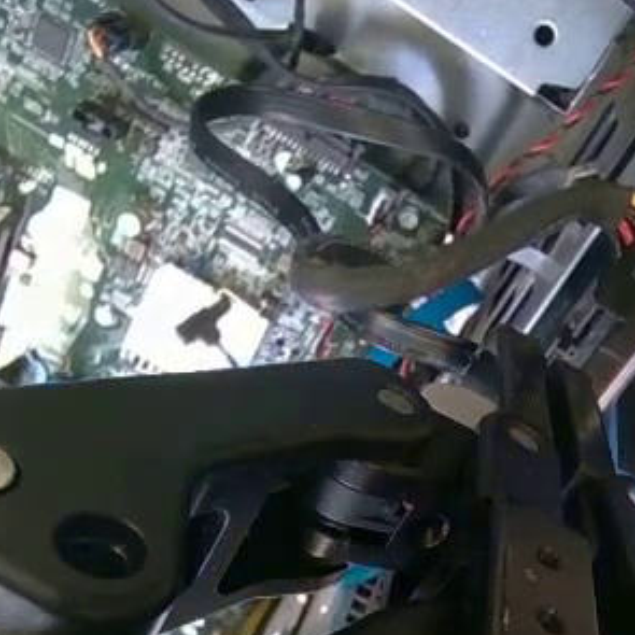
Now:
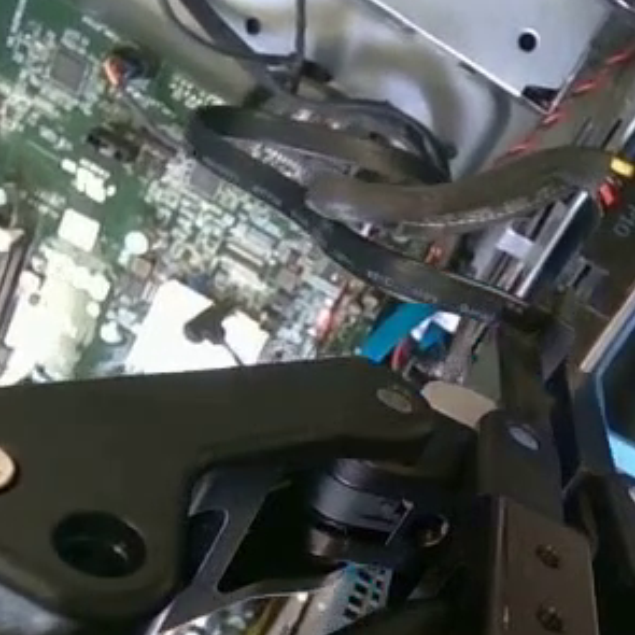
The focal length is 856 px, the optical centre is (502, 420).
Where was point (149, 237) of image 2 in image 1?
[143, 218]
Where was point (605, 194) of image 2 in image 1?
[625, 233]
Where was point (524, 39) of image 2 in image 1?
[540, 32]
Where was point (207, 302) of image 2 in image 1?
[205, 289]
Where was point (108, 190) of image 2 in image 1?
[99, 167]
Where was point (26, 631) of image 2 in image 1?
on the gripper
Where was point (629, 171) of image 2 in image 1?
out of view
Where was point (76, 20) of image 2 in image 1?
out of view
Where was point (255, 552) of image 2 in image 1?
on the gripper
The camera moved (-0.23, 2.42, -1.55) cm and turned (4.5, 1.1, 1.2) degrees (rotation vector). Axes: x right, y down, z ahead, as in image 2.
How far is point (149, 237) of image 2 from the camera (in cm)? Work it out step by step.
Same point in image 1: (143, 218)
Lens distortion: small
Corrected for the turn = (143, 218) rotated by (-4.5, -1.1, -1.2) degrees = (126, 294)
Disparity in y = 294 − 237 = 57 px
Pixels from centre = 294 − 420 = -126 px
Depth = (focal length × move down − pixels from centre × move ahead) ÷ disparity = (856 × 2.42 − (-126) × (-1.55)) ÷ 57 = (2071.52 − 195.3) ÷ 57 = 1876.22 ÷ 57 = 32.9 cm
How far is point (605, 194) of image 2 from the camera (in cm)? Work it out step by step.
Same point in image 1: (625, 233)
Lens distortion: small
Corrected for the turn = (625, 233) rotated by (-4.5, -1.1, -1.2) degrees = (603, 300)
Disparity in y = 300 − 194 = 106 px
Pixels from centre = 300 − 420 = -120 px
Depth = (focal length × move down − pixels from centre × move ahead) ÷ disparity = (856 × 2.42 − (-120) × (-1.55)) ÷ 106 = (2071.52 − 186) ÷ 106 = 1885.52 ÷ 106 = 17.8 cm
